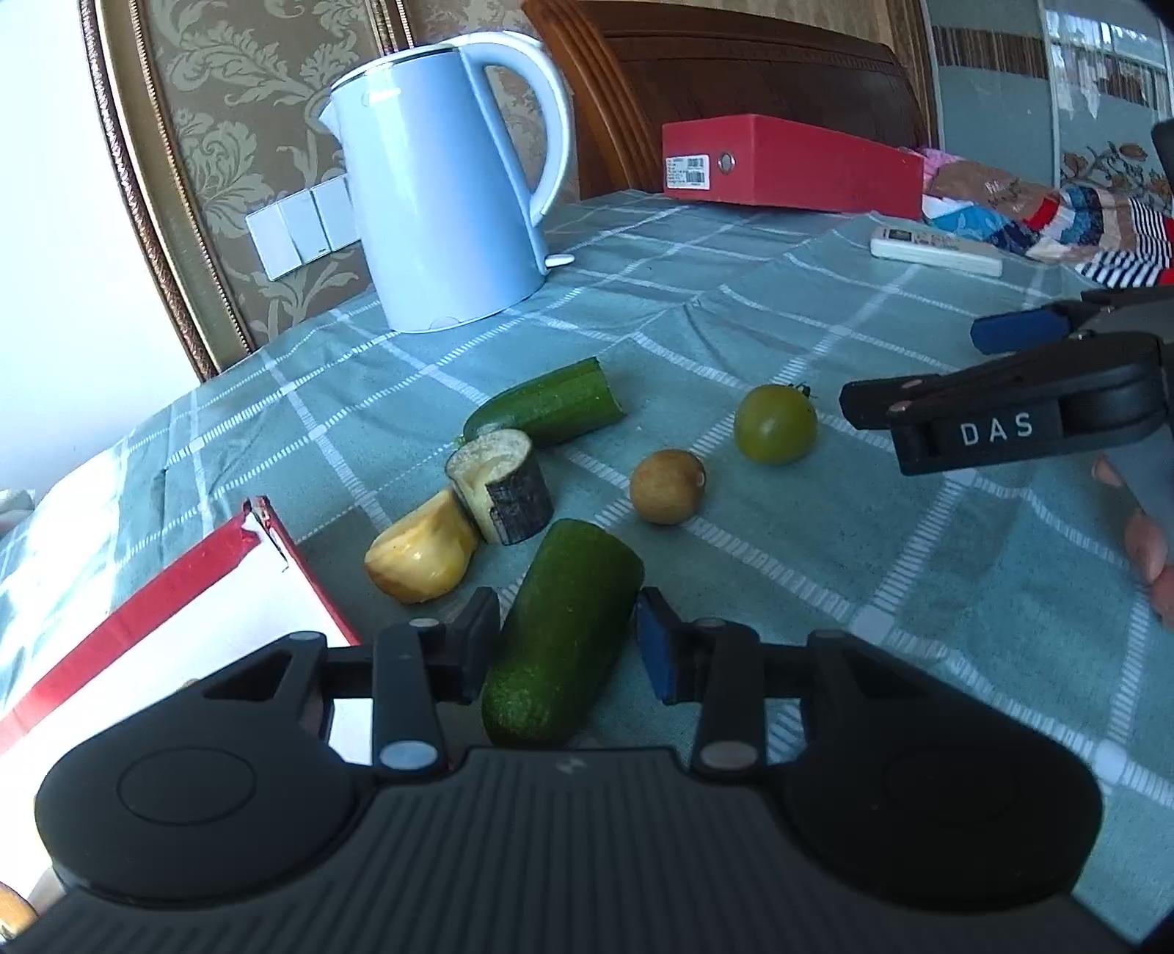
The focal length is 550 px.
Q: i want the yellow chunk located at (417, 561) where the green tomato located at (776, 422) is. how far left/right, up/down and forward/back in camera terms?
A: Right 13.6 cm; up 5.1 cm; forward 1.6 cm
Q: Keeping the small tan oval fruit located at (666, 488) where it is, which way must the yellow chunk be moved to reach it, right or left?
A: Right
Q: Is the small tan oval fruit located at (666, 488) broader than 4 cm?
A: No
